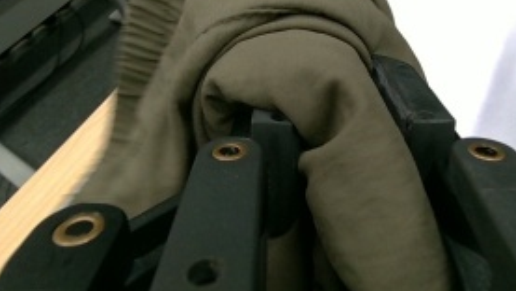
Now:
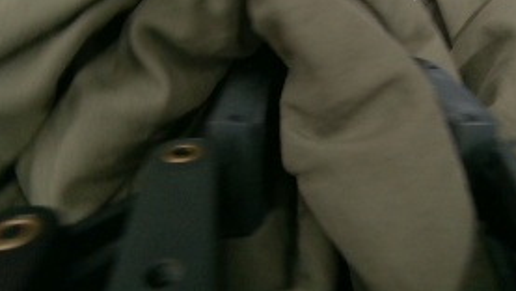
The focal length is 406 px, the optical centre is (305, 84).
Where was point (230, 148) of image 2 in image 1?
on the gripper
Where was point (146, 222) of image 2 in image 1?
on the gripper
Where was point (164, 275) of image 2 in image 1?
on the gripper
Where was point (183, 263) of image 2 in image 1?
on the gripper
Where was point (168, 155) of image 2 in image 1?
on the gripper
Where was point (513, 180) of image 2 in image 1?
on the gripper
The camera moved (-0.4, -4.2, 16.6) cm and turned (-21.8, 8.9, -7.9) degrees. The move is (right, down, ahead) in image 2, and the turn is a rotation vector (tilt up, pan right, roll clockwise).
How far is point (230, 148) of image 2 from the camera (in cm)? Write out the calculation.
In image 1: it moves with the camera, so can't triangulate
Depth by eye: about 7.6 cm
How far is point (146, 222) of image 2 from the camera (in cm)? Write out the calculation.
In image 1: it moves with the camera, so can't triangulate
Depth by eye: about 5.7 cm
